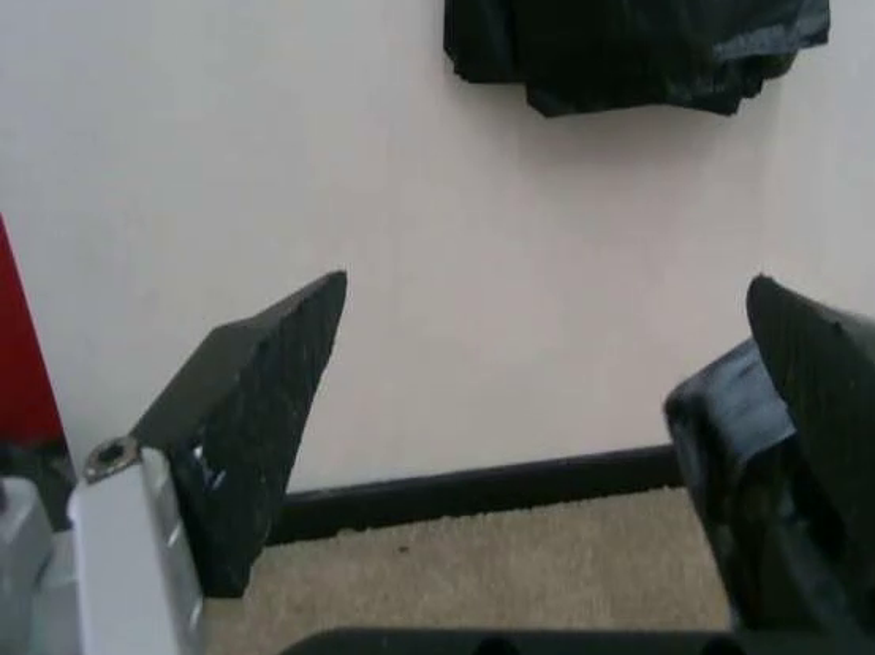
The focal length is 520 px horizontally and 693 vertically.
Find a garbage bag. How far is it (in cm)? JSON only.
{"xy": [595, 7], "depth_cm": 43.9}
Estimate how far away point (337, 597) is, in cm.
56.4
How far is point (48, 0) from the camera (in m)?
0.405
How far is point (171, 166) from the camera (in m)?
0.461
